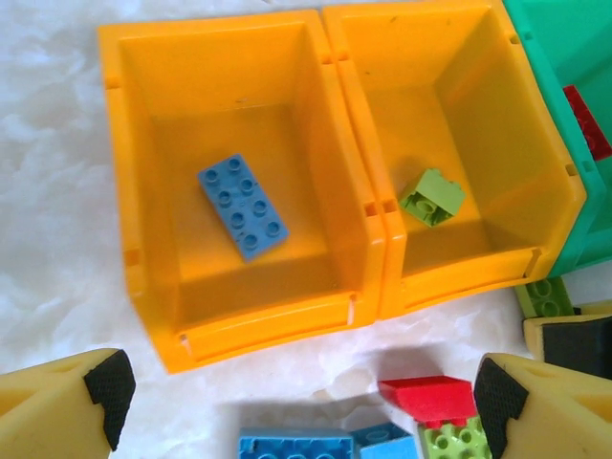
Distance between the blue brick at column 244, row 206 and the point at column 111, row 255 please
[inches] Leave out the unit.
3.6
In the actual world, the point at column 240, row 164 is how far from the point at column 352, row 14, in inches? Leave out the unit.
4.3
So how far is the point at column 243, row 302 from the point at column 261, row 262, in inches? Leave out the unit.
1.1
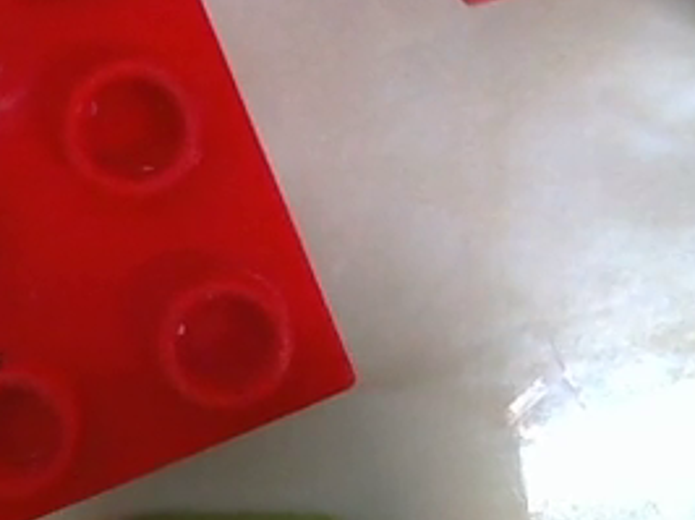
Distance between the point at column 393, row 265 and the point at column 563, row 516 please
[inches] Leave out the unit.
1.2
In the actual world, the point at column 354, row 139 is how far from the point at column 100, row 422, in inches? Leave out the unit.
1.4
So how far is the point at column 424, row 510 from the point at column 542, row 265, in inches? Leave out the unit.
1.0
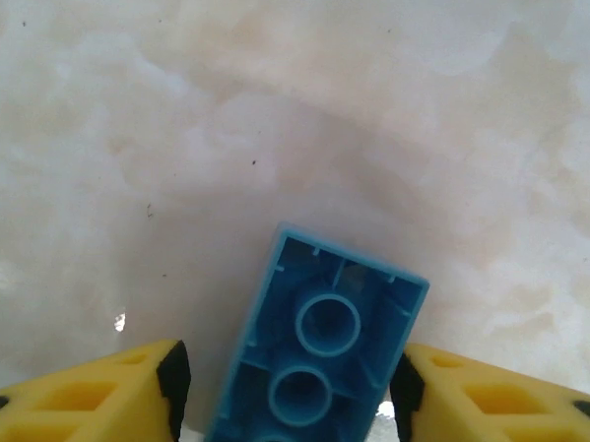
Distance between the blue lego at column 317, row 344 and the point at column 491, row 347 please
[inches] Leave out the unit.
2.1
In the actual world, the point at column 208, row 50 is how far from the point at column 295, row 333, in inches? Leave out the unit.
2.8
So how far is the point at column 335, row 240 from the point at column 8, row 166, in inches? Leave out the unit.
3.2
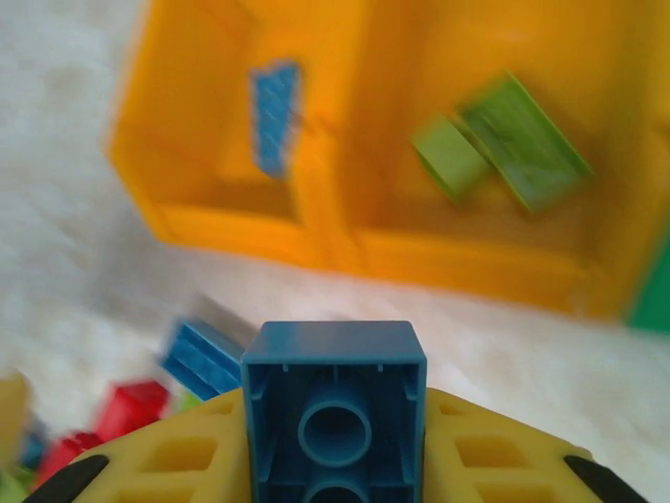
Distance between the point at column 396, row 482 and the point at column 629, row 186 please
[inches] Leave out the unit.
4.7
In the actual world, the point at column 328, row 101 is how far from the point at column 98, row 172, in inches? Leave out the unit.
9.7
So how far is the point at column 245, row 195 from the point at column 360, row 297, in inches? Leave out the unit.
4.0
